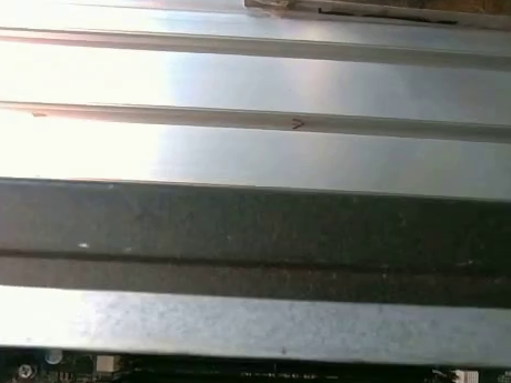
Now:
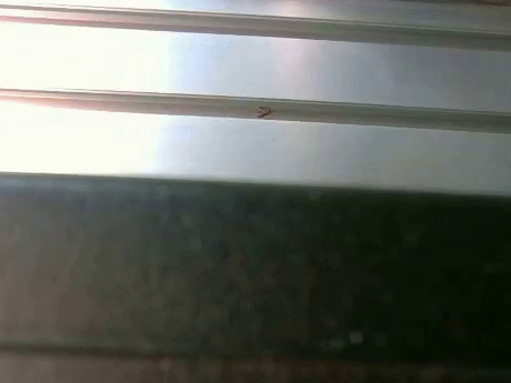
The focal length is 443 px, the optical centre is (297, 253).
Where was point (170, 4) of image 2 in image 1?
[215, 30]
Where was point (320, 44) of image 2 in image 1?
[346, 65]
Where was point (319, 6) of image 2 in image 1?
[346, 31]
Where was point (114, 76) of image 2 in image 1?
[167, 92]
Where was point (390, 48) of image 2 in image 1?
[407, 68]
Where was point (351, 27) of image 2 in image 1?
[373, 50]
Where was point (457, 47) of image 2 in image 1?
[465, 67]
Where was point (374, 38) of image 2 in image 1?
[393, 60]
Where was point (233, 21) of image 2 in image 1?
[270, 44]
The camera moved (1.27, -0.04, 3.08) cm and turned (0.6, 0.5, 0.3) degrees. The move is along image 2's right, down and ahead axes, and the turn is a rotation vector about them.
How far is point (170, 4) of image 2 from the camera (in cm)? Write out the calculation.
In image 1: (215, 30)
Lens distortion: small
Corrected for the turn = (215, 30) rotated by (-0.6, -0.5, -0.3) degrees = (210, 36)
Parallax in x = 210 - 170 = 40 px
Pixels from centre = 210 - 297 = -87 px
Depth = (focal length * move right - pixels from centre * move ahead) / parallax = (443 * 1.27 - (-87) * 3.08) / 40 = (562.61 - (-267.96)) / 40 = 830.57 / 40 = 20.8 cm
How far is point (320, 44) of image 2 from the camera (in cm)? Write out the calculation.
In image 1: (346, 65)
Lens distortion: small
Corrected for the turn = (346, 65) rotated by (-0.6, -0.5, -0.3) degrees = (341, 70)
Parallax in y = 70 - 44 = 26 px
Pixels from centre = 70 - 253 = -183 px
Depth = (focal length * move down - pixels from centre * move ahead) / parallax = (443 * (-0.04) - (-183) * 3.08) / 26 = (-17.72 - (-563.64)) / 26 = 545.92 / 26 = 21.0 cm
